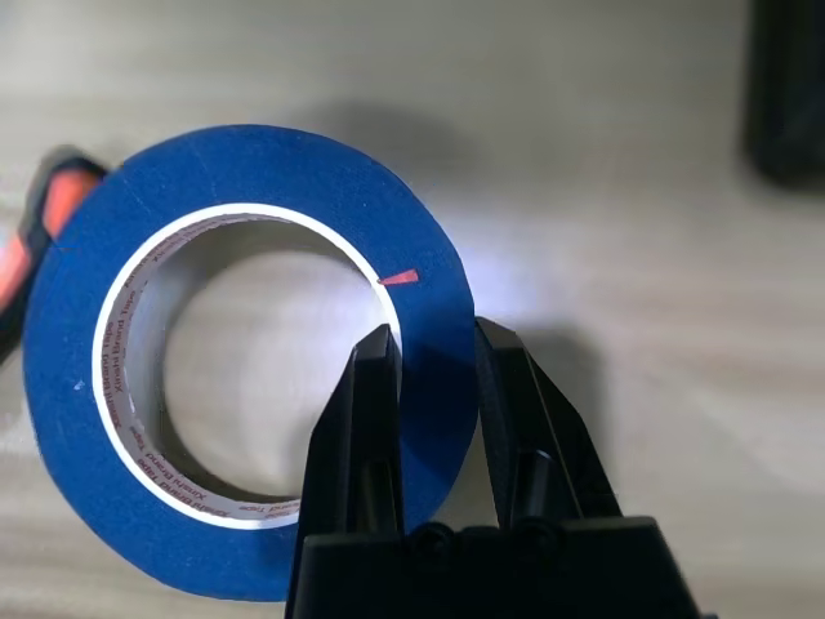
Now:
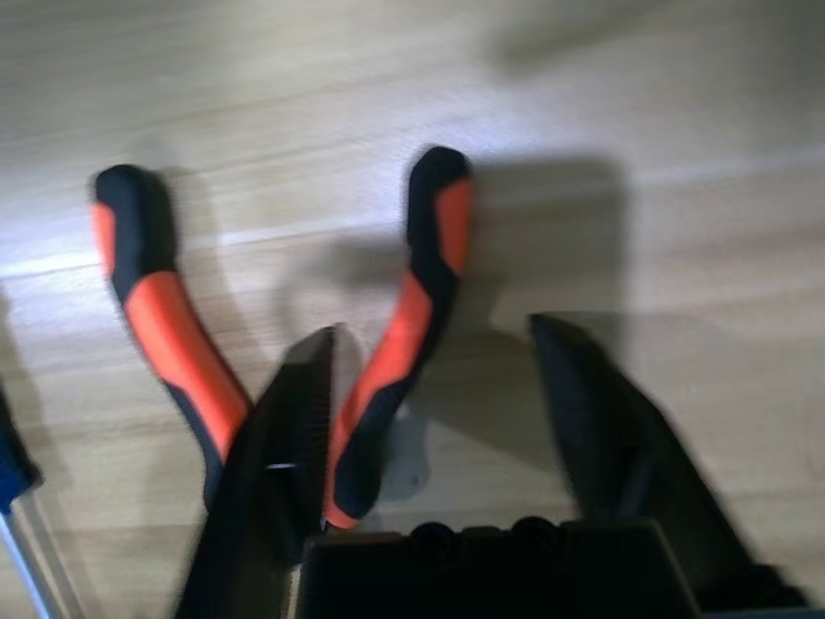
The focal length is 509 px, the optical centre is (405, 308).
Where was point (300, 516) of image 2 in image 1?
on the gripper
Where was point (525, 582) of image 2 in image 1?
on the gripper
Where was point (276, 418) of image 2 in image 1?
on the gripper
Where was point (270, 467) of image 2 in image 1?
on the gripper
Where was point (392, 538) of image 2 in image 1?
on the gripper
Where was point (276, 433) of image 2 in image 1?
on the gripper
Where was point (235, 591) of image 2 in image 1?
on the gripper
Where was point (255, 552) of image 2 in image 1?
on the gripper
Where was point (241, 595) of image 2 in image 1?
on the gripper
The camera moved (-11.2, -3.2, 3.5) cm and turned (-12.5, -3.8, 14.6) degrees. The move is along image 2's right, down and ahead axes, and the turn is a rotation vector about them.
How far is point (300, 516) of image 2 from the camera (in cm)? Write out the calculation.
Match in image 1: it moves with the camera, so can't triangulate
Depth by eye ≈ 8.8 cm
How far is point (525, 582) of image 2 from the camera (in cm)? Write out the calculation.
Match in image 1: it moves with the camera, so can't triangulate
Depth by eye ≈ 5.9 cm
